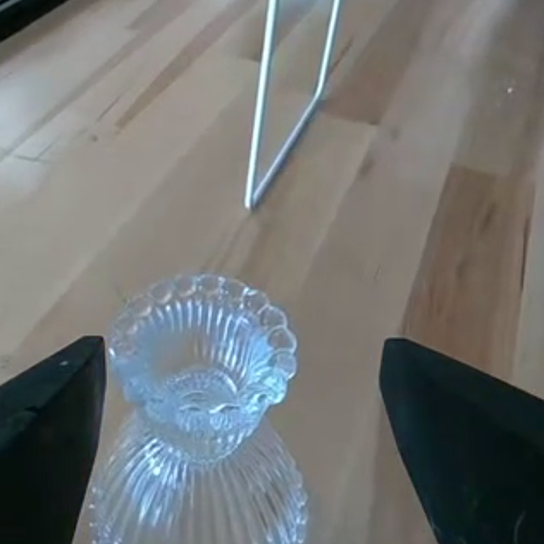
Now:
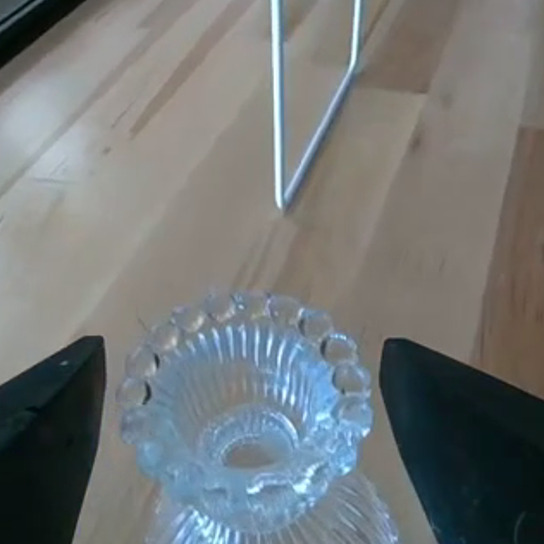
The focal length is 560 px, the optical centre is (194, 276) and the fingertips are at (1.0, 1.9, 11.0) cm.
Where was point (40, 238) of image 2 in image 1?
[26, 211]
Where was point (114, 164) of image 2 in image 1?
[99, 152]
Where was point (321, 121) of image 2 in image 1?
[288, 136]
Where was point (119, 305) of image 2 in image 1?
[100, 276]
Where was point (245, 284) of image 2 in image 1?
[212, 270]
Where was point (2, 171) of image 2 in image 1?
out of view
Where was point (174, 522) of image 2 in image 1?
[130, 451]
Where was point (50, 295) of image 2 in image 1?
[36, 262]
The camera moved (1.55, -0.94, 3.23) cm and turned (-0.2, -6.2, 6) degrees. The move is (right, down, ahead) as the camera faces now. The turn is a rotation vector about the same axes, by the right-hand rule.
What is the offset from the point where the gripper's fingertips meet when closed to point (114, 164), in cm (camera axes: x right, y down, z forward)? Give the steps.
Match in image 1: (99, 152)
Lens distortion: small
Corrected for the turn = (99, 152) rotated by (0.2, 6.2, -6) degrees = (148, 159)
Shift in x = 148 − 114 = 34 px
Pixels from centre = 148 − 194 = -46 px
Depth = (focal length × move right − pixels from centre × move ahead) ÷ shift = (560 × 1.55 − (-46) × 3.23) ÷ 34 = (868 − (-148.58)) ÷ 34 = 1016.58 ÷ 34 = 29.9 cm
Right of the camera = (x − centre x) × depth ÷ focal length = (114 − 194) × 29.9 ÷ 560 = -4.3 cm
Down from the camera = (y − centre y) × depth ÷ focal length = (164 − 276) × 29.9 ÷ 560 = -6.0 cm
Offset = (right, down, depth) − fingertips = (-4.3, -6.0, 29.9) − (1.0, 1.9, 11.0) = (-5.3, -7.9, 18.9) cm
Between the fingers? no
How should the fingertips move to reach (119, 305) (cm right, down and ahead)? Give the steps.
Match in image 1: (100, 276)
Lens distortion: small
Corrected for the turn = (100, 276) rotated by (0.2, 6.2, -6) degrees = (162, 281)
Shift in x = 162 − 119 = 43 px
Pixels from centre = 162 − 194 = -32 px
Depth = (focal length × move right − pixels from centre × move ahead) ÷ shift = (560 × 1.55 − (-32) × 3.23) ÷ 43 = (868 − (-103.36)) ÷ 43 = 971.36 ÷ 43 = 22.6 cm
Right of the camera = (x − centre x) × depth ÷ focal length = (119 − 194) × 22.6 ÷ 560 = -3.0 cm
Down from the camera = (y − centre y) × depth ÷ focal length = (305 − 276) × 22.6 ÷ 560 = 1.2 cm
Offset = (right, down, depth) − fingertips = (-3.0, 1.2, 22.6) − (1.0, 1.9, 11.0) = (-4.0, -0.7, 11.6) cm
Between the fingers? no
